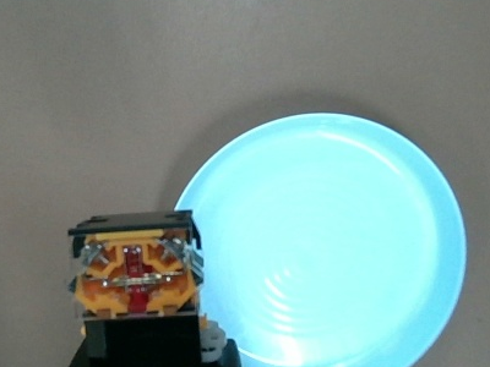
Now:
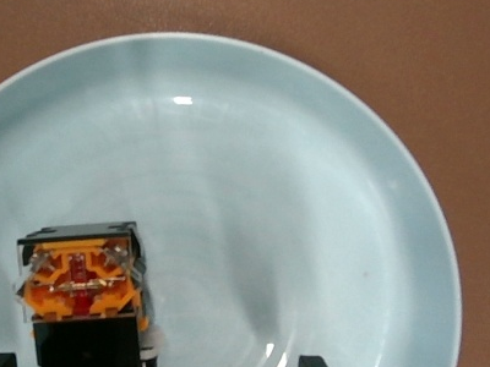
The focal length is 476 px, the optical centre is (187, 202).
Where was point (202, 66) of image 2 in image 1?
[343, 128]
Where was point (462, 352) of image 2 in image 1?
[461, 290]
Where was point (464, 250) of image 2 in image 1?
[469, 234]
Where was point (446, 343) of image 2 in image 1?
[454, 281]
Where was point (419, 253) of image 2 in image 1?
[445, 234]
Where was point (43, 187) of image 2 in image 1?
[246, 184]
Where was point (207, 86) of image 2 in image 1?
[342, 137]
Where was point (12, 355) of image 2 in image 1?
on the gripper
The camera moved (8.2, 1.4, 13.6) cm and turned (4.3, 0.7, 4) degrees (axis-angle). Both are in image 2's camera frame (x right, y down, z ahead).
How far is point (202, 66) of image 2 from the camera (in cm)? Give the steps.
Match in image 1: (343, 128)
Lens distortion: small
With the camera's turn undone = (343, 128) rotated by (-4.3, -0.7, -4) degrees = (331, 154)
Parallax in x = 331 - 202 = 129 px
Pixels from centre = 331 - 187 = 144 px
Depth = (focal length · move right - pixels from centre · move ahead) / parallax = (476 · 8.2 - 144 · 13.6) / 129 = (3903.2 - 1958.4) / 129 = 1944.8 / 129 = 15.1 cm
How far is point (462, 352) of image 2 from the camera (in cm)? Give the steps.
Match in image 1: (461, 290)
Lens distortion: small
With the camera's turn undone = (461, 290) rotated by (-4.3, -0.7, -4) degrees = (464, 307)
Parallax in y = 307 - 352 = -45 px
Pixels from centre = 307 - 202 = 105 px
Depth = (focal length · move down - pixels from centre · move ahead) / parallax = (476 · 1.4 - 105 · 13.6) / (-45) = (666.4 - 1428) / (-45) = -761.6 / (-45) = 16.9 cm
